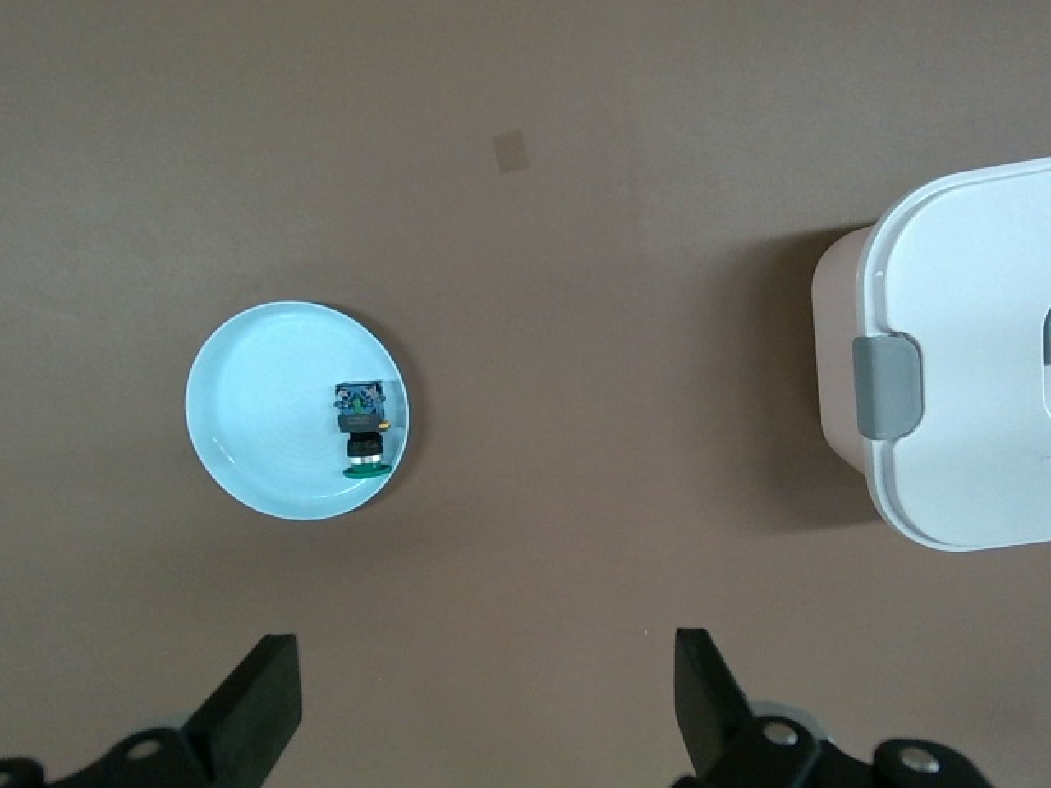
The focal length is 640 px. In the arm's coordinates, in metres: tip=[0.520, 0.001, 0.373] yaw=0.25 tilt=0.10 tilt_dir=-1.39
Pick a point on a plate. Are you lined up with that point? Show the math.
Plate: at (268, 439)
Spot straight below the gripper: (521, 390)
Error right in the picture ≈ -0.218 m
Error up in the picture ≈ -0.037 m
Picture right, in the arm's axes = (cos(yaw), sin(yaw)) = (cos(0.25), sin(0.25)) = (0.969, 0.247)
Picture up, in the arm's axes = (-sin(yaw), cos(yaw)) = (-0.247, 0.969)
Move = error right · picture right + error up · picture up = -0.218 · (0.969, 0.247) + (-0.037) · (-0.247, 0.969) = (-0.202, -0.090) m
New position = tip + move = (0.520, 0.001) + (-0.202, -0.090) = (0.318, -0.089) m
Distance to move = √((-0.202)² + (-0.090)²) = 0.221 m
Lined up (within 0.02 m)? 0.221 ≥ 0.02, so no
